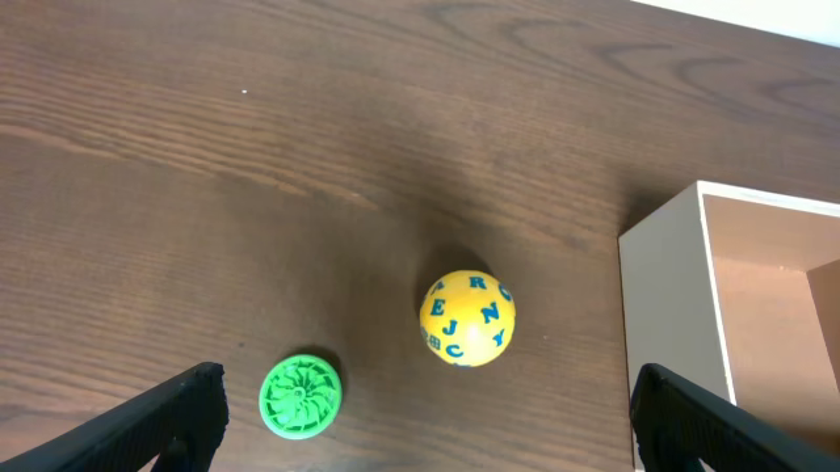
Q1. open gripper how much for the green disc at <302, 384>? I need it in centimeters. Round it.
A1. Around 5cm across.

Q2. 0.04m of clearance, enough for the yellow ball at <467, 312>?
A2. No

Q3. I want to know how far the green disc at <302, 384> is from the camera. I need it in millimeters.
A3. Close to 278mm.

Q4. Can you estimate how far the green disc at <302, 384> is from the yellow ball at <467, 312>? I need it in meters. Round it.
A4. The distance is about 0.12m.

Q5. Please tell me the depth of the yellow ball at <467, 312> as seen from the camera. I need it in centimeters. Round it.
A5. 27cm, roughly.

